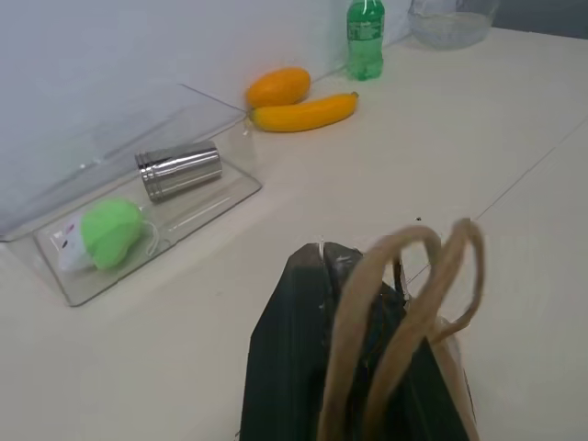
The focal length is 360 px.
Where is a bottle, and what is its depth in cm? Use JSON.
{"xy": [366, 13], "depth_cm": 56.8}
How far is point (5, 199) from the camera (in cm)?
42.6
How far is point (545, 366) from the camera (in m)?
0.25
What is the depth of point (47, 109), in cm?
41.4
